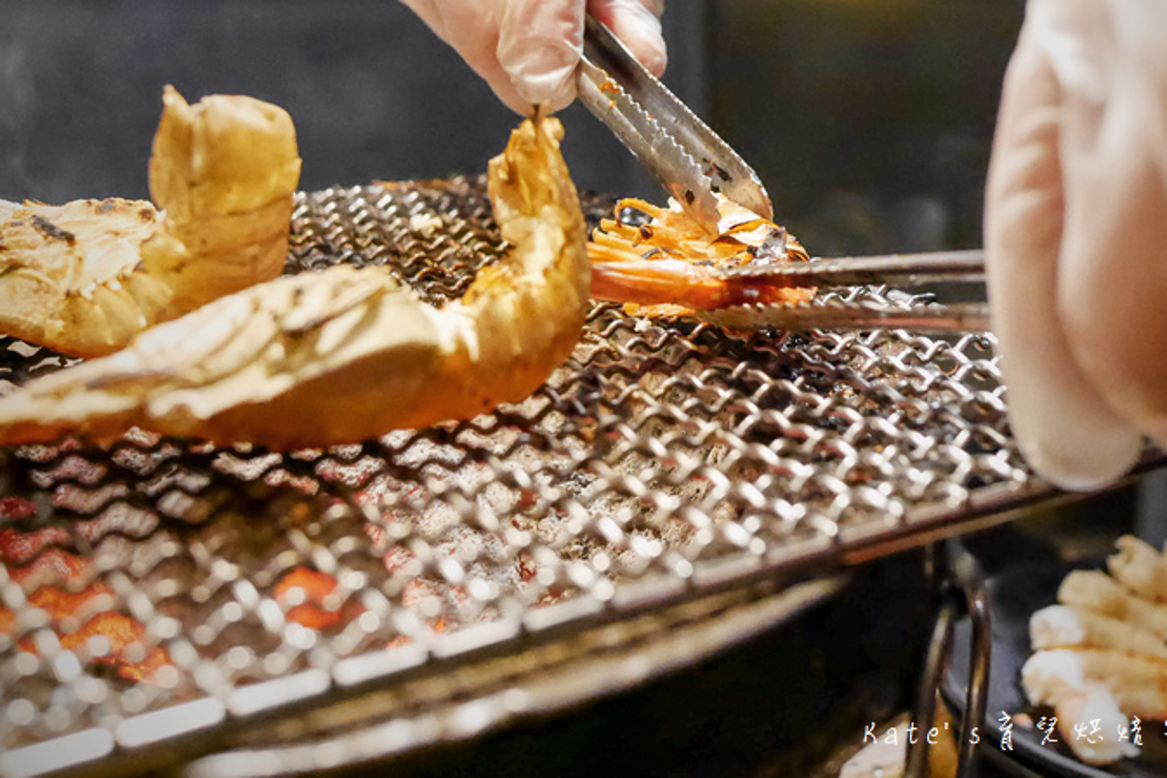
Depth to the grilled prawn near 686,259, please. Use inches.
roughly 11.9 inches
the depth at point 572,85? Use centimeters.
roughly 34.0 centimeters
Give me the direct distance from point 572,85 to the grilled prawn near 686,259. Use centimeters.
roughly 7.2 centimeters
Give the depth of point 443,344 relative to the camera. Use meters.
roughly 0.229 meters
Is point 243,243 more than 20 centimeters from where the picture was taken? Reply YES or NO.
YES
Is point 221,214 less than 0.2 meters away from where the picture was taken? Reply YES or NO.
NO
